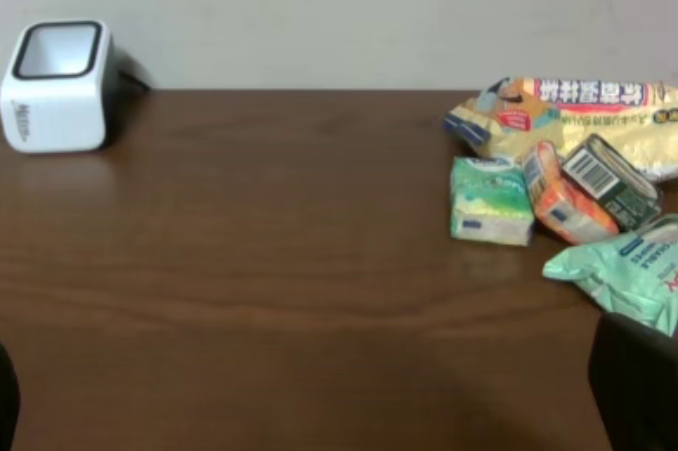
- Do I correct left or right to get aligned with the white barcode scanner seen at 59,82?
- Hmm, left.
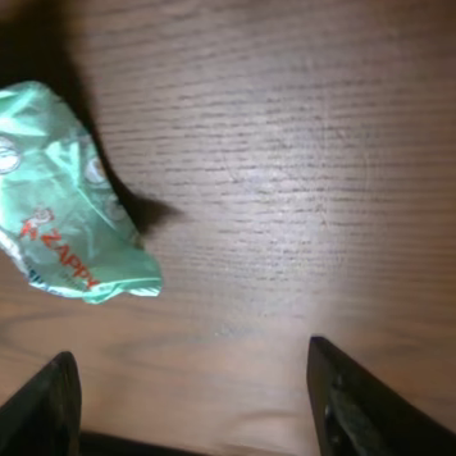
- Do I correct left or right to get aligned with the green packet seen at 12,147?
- Hmm, left.
